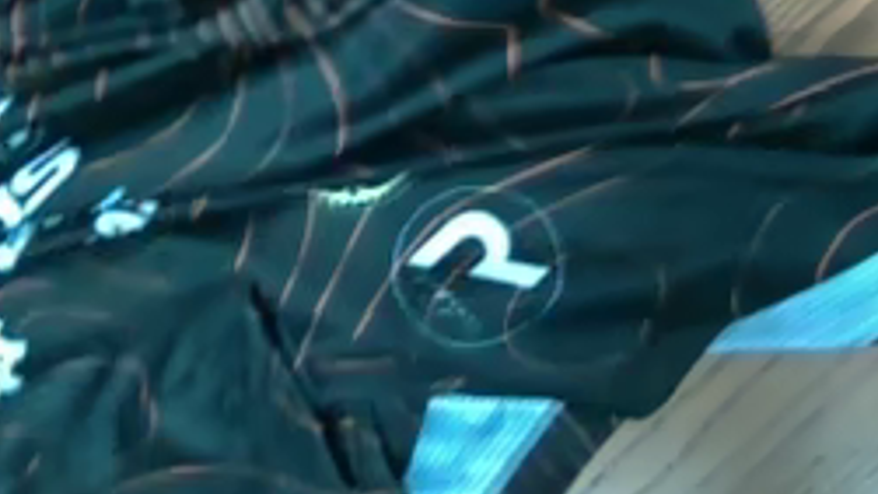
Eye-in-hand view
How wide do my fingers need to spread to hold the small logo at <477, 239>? around 0.043 m
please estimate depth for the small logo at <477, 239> around 0.308 m
